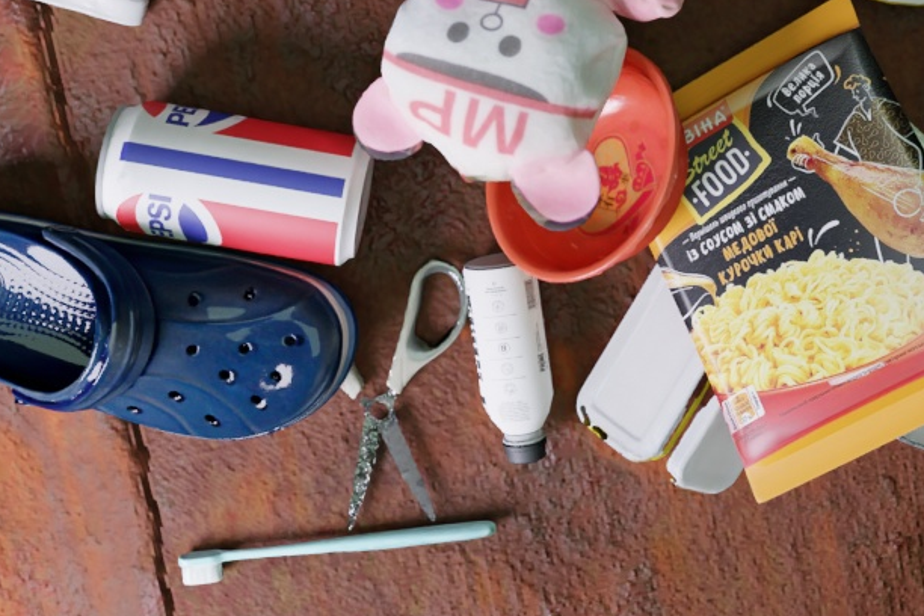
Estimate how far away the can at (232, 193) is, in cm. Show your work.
Edge pixels: (98, 157), (367, 206)
Actual size parallel to the image plane ≈ 14.5 cm
Apparent size = sqrt((367 - 98)^2 + (206 - 157)^2) = 273 px
Focal length ≈ 1390 px
Depth = focal length * actual size / apparent size = 1390 * 14.5 / 273 = 73.8 cm
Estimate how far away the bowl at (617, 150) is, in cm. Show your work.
Edge pixels: (506, 256), (673, 99)
Actual size parallel to the image plane ≈ 12.2 cm
Apparent size = sqrt((673 - 506)^2 + (256 - 99)^2) = 229 px
Depth = focal length * actual size / apparent size = 1390 * 12.2 / 229 = 74.1 cm
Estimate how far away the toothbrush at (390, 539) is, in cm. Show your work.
Edge pixels: (181, 571), (496, 525)
Actual size parallel to the image plane ≈ 18.2 cm
Apparent size = sqrt((496 - 181)^2 + (571 - 525)^2) = 318 px
Depth = focal length * actual size / apparent size = 1390 * 18.2 / 318 = 79.6 cm
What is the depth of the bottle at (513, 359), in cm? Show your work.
Edge pixels: (497, 253), (528, 463)
Actual size parallel to the image plane ≈ 11.8 cm
Apparent size = sqrt((528 - 497)^2 + (463 - 253)^2) = 212 px
Depth = focal length * actual size / apparent size = 1390 * 11.8 / 212 = 77.4 cm
